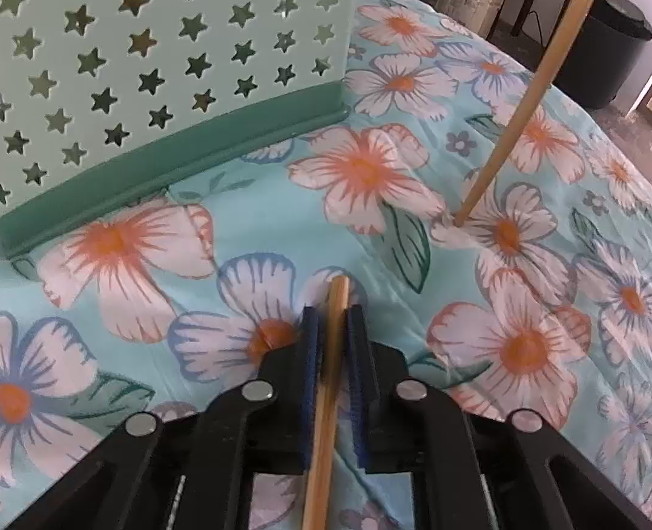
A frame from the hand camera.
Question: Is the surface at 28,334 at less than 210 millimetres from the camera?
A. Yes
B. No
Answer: A

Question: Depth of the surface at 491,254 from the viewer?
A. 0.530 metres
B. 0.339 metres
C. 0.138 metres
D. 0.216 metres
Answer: C

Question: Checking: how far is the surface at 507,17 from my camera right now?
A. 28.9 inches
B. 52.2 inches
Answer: B

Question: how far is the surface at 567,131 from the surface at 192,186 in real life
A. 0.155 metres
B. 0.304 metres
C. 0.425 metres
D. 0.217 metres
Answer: D

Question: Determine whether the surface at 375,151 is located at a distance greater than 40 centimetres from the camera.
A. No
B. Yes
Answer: A

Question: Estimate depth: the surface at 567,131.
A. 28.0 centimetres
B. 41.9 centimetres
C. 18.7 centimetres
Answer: C

